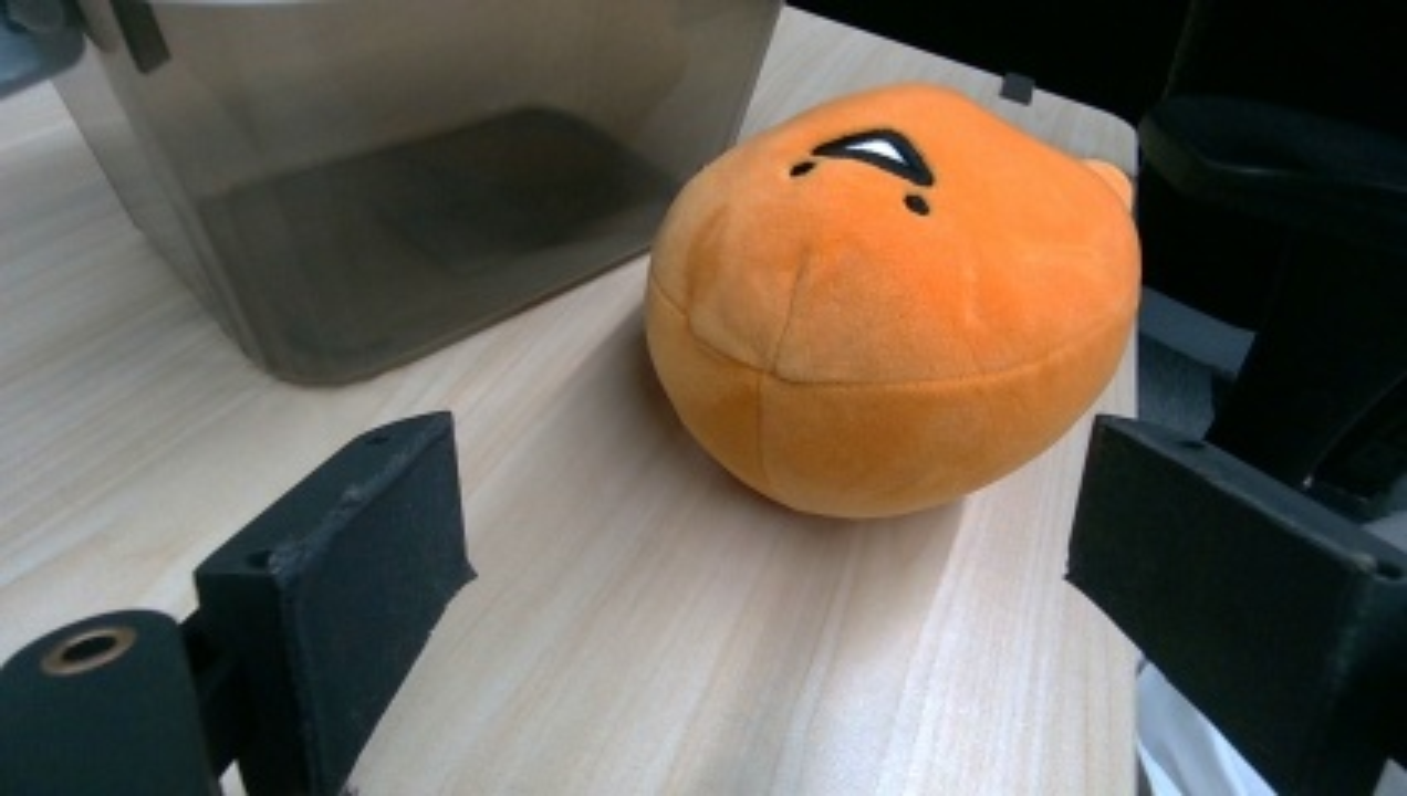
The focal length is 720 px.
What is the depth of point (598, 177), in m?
0.24
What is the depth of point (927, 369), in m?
0.15
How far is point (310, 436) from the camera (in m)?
0.21
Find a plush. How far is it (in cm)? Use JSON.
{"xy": [894, 300], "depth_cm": 14.6}
